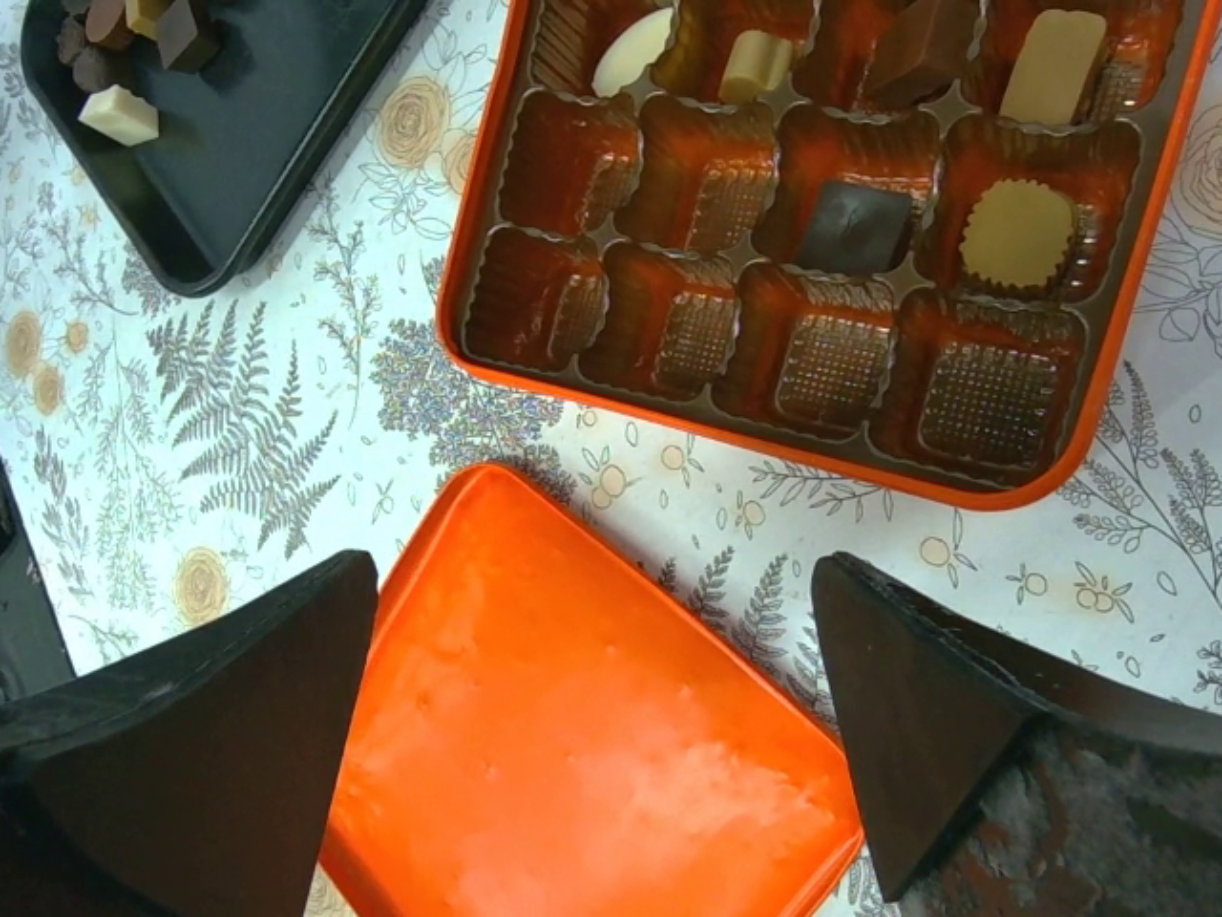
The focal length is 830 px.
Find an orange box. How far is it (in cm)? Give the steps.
Pixel: (642, 170)
Endpoints: (490, 103), (1142, 266)
Apparent size = sqrt((1142 - 490)^2 + (266 - 103)^2) = 672 px
True size ≈ 18.4 cm
Depth = focal length * true size / apparent size = 830 * 18.4 / 672 = 22.7 cm
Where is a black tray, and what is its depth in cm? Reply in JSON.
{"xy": [199, 190], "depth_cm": 40.9}
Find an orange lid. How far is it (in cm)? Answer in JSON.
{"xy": [592, 774], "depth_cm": 28.6}
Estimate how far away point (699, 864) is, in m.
0.267
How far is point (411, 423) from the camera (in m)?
0.338
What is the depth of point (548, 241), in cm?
26.0
